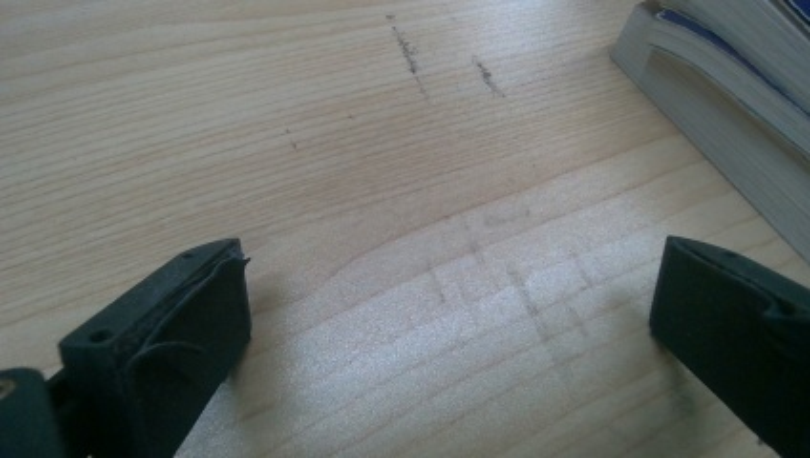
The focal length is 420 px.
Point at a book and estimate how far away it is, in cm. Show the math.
Pixel: (713, 88)
Edges: (704, 151), (781, 77)
Apparent size = √((781 - 704)² + (151 - 77)²) = 107 px
True size ≈ 2.5 cm
Depth = focal length × true size / apparent size = 420 × 2.5 / 107 = 9.8 cm
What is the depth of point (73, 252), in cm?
10.8
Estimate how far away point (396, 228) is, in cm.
10.9
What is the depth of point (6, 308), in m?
0.102
